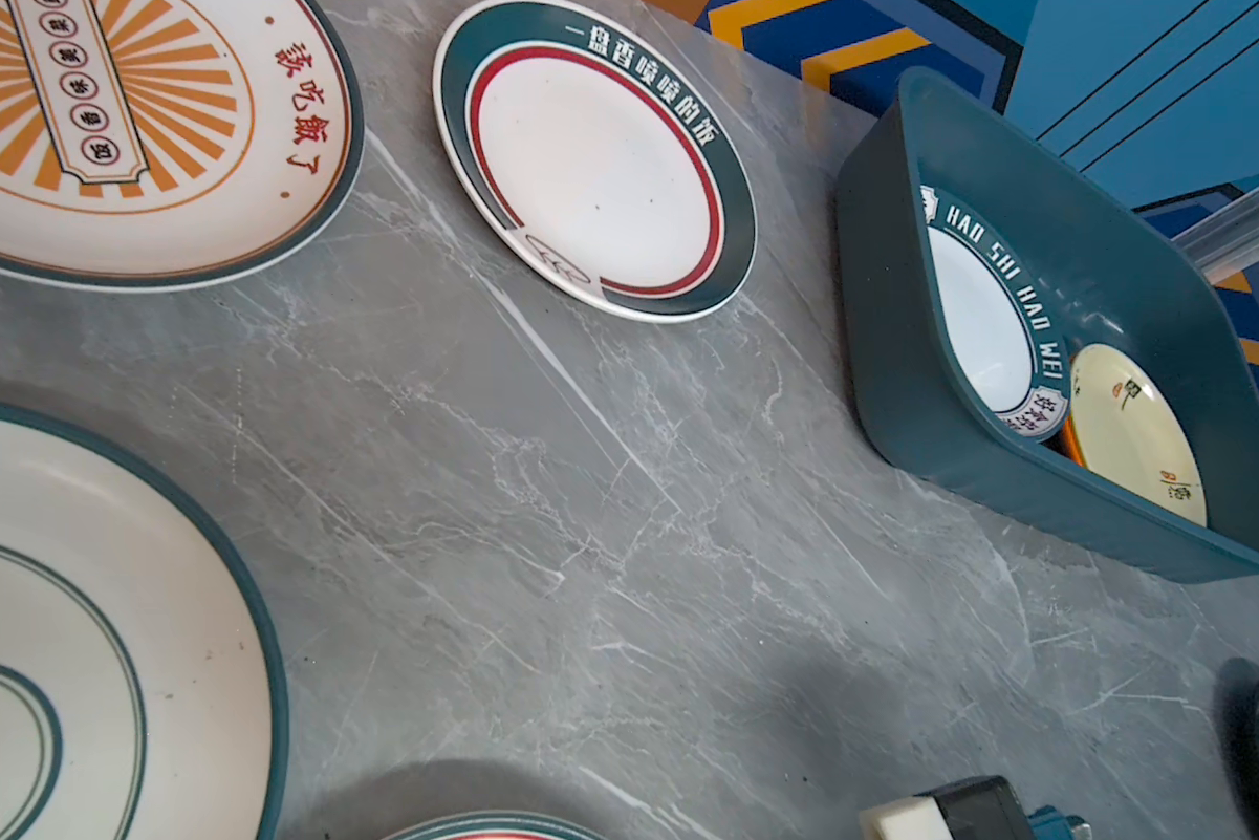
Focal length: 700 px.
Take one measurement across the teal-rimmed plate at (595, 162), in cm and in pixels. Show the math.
Actual size ~ 18.1 cm
Edge pixels: (452, 23), (736, 290)
Size in the image = sqrt((736 - 452)**2 + (290 - 23)**2) = 390 px
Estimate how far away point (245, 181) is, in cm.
26.8
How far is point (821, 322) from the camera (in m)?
0.416
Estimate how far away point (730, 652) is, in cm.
30.3
